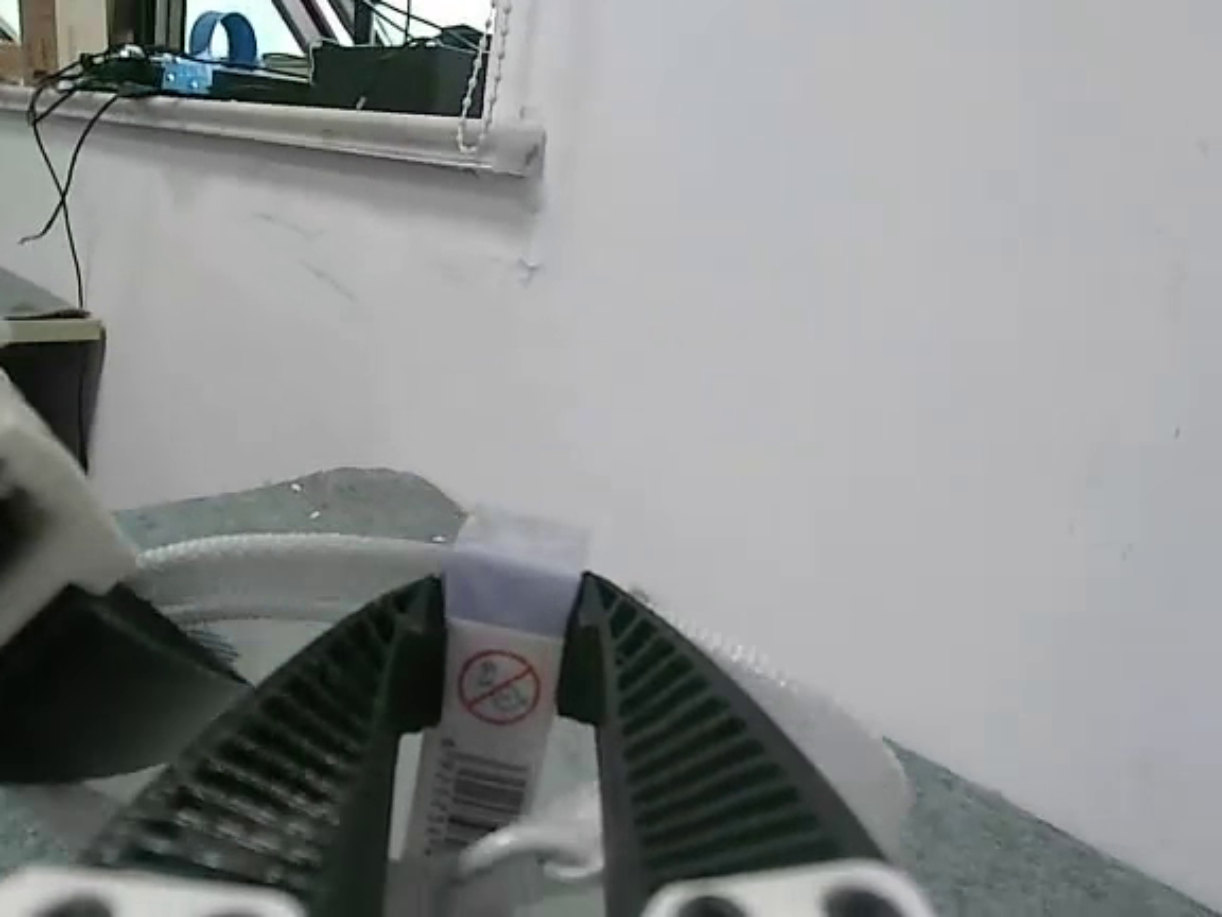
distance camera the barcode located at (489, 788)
about 13.3 centimetres
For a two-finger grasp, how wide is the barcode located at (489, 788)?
about 1.0 centimetres
